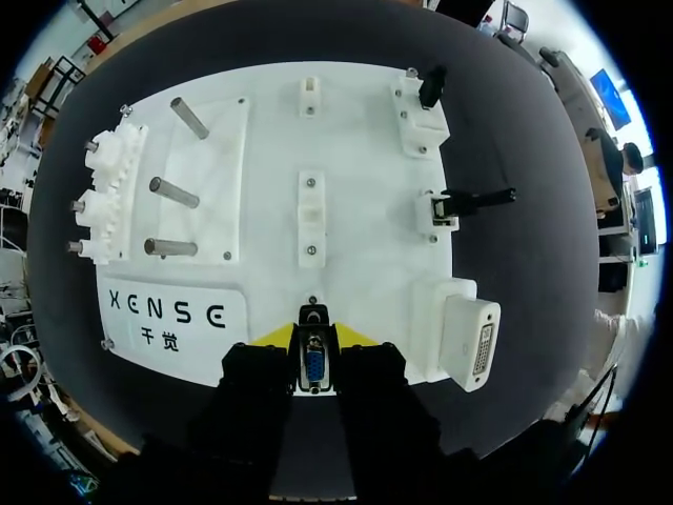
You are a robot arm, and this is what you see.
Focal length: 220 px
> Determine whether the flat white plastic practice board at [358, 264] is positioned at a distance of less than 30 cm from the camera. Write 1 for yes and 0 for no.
1
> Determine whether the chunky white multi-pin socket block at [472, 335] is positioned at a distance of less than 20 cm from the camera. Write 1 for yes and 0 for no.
1
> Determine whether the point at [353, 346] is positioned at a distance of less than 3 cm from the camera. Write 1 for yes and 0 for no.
0
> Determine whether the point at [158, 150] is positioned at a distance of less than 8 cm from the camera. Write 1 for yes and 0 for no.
0
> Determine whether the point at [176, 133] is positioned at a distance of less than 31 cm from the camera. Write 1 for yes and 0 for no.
1
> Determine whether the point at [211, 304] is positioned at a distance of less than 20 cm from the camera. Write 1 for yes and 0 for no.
1
